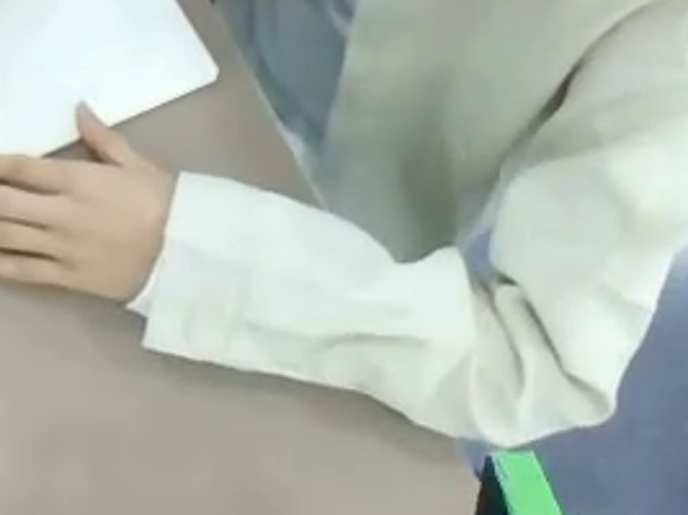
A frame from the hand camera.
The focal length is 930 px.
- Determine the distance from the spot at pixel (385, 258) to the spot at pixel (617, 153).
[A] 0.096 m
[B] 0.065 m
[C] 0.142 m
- C
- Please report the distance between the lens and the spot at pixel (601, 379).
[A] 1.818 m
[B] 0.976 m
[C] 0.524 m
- C
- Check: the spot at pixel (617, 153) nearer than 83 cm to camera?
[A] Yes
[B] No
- A
